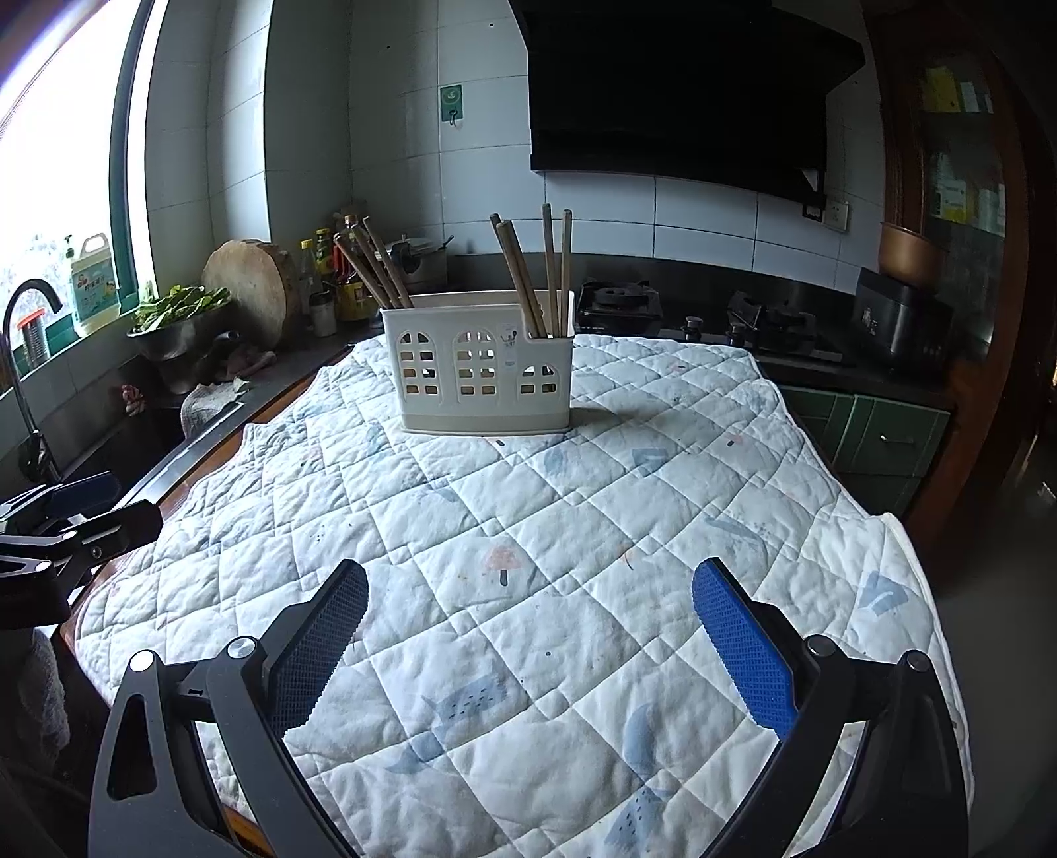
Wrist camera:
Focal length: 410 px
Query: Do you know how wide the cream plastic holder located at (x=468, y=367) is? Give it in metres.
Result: 0.184
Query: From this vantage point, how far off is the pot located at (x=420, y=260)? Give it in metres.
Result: 0.994
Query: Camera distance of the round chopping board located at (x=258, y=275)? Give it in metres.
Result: 0.695
